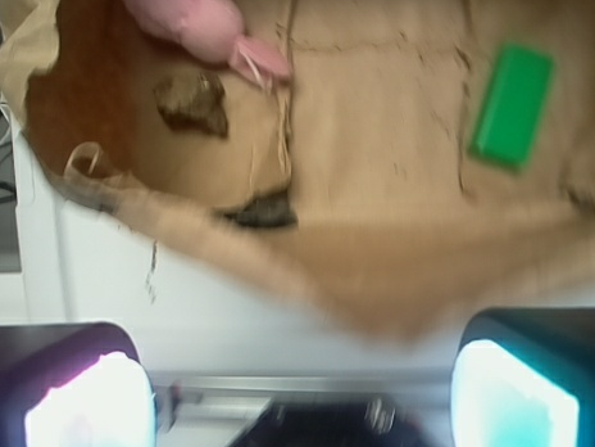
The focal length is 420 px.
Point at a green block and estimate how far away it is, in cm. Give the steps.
Location: (511, 105)
Opposite edges: (483, 97), (542, 116)
Apparent span = sqrt((542 - 483)^2 + (116 - 97)^2) = 62 px
True span: about 3.6 cm
Depth = focal length * true span / apparent span = 420 * 3.6 / 62 = 24.4 cm
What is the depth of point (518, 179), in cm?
24.4
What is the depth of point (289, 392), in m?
0.27
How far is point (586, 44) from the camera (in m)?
0.23
